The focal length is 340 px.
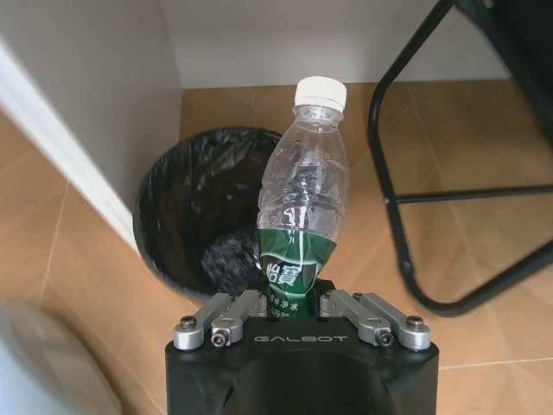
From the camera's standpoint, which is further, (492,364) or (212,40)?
(212,40)

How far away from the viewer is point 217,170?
535 millimetres

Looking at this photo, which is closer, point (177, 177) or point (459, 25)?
point (177, 177)

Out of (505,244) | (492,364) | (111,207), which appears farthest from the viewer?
(505,244)

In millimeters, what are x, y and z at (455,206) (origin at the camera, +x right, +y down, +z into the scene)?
(435, -10, 798)

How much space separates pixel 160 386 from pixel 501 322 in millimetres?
682

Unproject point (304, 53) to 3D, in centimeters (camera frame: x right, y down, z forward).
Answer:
(8.2, -40.7, 87.1)

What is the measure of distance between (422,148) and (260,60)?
0.480 m

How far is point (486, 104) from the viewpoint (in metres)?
0.948

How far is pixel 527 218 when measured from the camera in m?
0.791

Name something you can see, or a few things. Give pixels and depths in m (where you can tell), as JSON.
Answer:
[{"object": "black-lined bin", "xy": [200, 213], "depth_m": 0.560}, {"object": "clear plastic bottle", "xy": [303, 216]}]

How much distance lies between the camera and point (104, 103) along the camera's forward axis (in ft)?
1.372

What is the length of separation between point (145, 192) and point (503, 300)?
2.417 ft

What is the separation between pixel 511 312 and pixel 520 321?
0.022 m

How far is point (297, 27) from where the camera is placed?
804 millimetres

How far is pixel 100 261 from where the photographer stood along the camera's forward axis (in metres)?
0.694

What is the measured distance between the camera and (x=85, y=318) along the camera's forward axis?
2.116 ft

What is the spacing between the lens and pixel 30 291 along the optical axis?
66.0 cm
